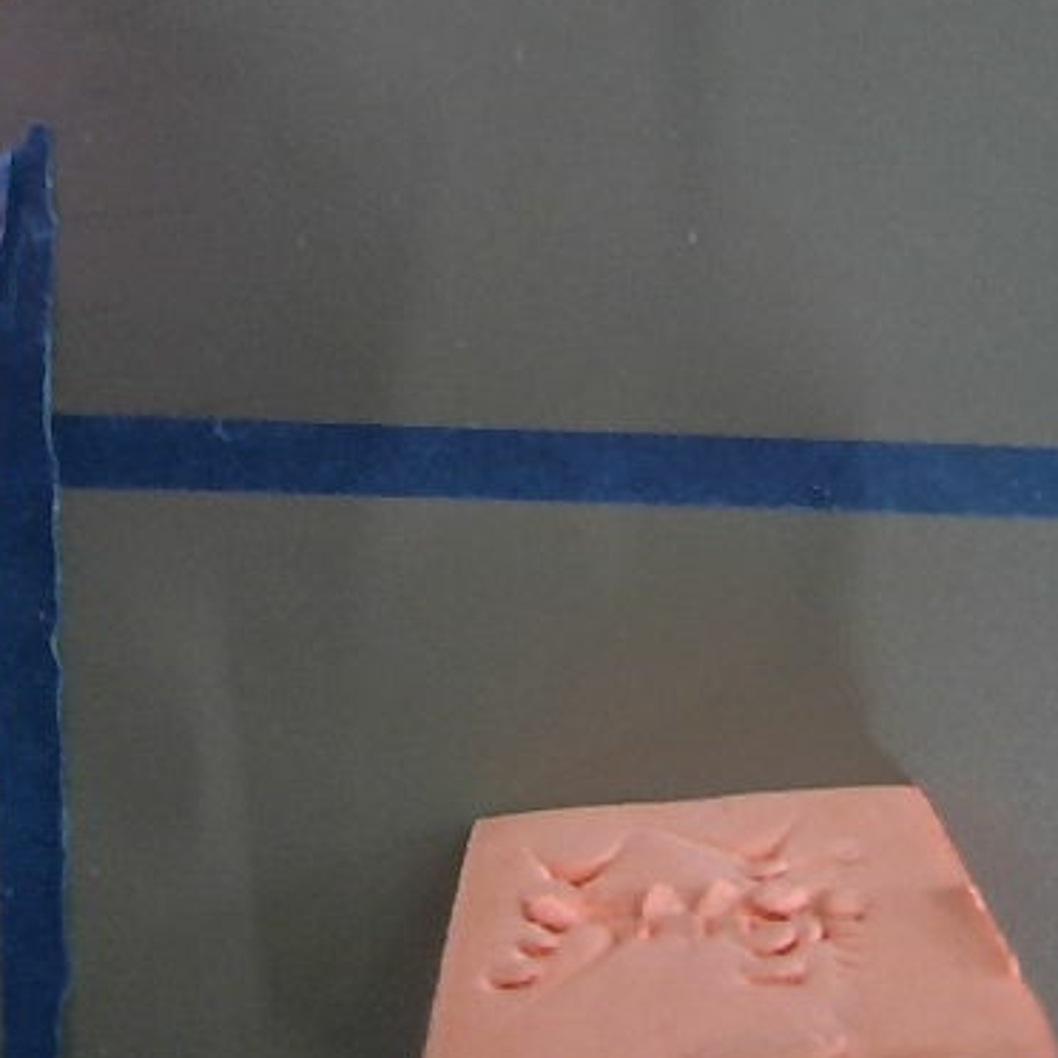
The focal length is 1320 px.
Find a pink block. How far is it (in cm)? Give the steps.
Pixel: (797, 942)
Edges: (447, 942), (1005, 942)
Apparent size = 1005 - 447 = 558 px
Actual size ≈ 6.2 cm
Depth = focal length * actual size / apparent size = 1320 * 6.2 / 558 = 14.7 cm
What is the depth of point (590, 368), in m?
0.172
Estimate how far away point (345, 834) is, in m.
0.179
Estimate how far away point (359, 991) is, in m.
0.182
